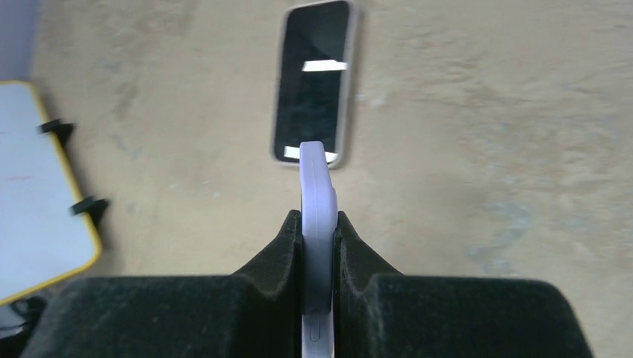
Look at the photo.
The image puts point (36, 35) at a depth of 552 millimeters.
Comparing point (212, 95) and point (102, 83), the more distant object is point (102, 83).
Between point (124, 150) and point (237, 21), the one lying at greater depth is point (124, 150).
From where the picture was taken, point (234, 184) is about 345 millimeters away.
